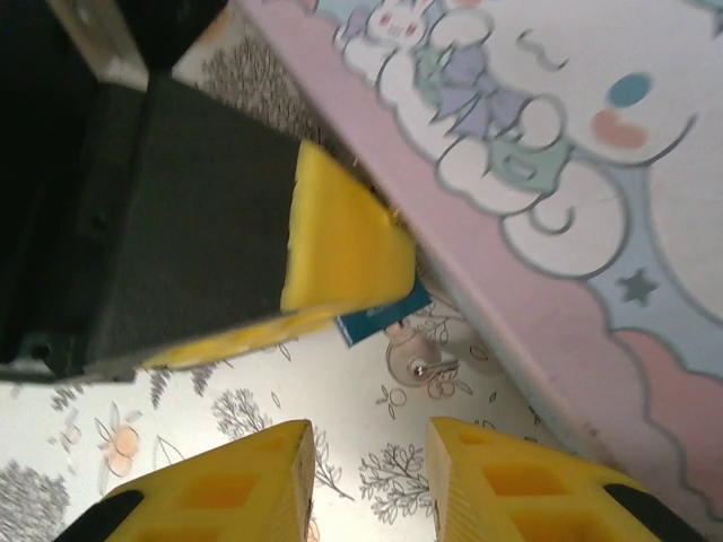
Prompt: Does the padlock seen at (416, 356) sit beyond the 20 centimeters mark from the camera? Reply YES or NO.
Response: NO.

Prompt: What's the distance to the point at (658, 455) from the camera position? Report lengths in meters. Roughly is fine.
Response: 0.07 meters.

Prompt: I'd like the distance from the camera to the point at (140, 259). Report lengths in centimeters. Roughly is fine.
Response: 8 centimeters.

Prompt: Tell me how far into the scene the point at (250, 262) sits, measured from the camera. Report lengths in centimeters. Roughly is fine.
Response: 8 centimeters.

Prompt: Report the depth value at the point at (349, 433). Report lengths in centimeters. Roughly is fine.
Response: 15 centimeters.

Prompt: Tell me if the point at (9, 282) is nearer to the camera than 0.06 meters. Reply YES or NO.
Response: NO.

